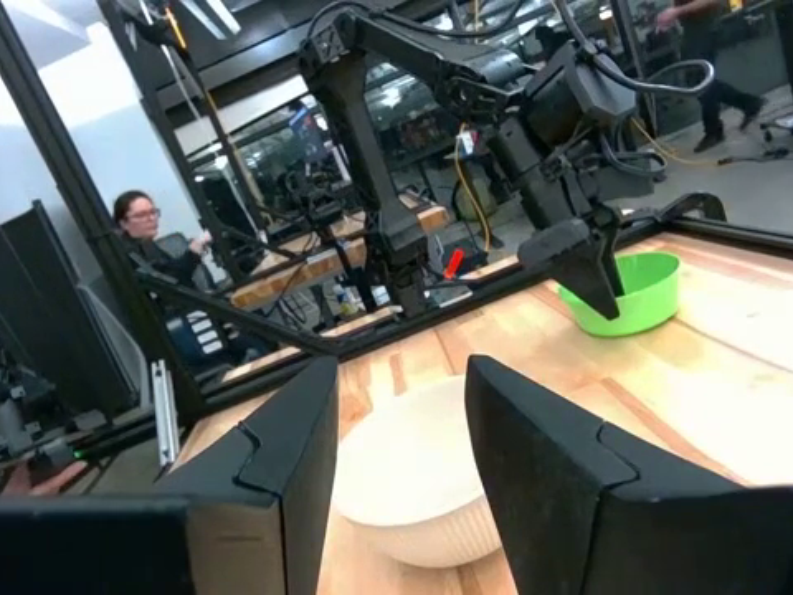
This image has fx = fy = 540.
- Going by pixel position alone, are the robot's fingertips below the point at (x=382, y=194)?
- Yes.
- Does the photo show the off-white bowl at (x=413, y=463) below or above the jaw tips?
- In the photo, the off-white bowl at (x=413, y=463) is below the jaw tips.
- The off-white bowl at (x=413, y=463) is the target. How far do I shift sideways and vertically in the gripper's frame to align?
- It's 28 millimetres to the right and 209 millimetres down in the gripper's frame.
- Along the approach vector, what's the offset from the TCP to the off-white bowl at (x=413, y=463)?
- Roughly 246 millimetres ahead of the tips.
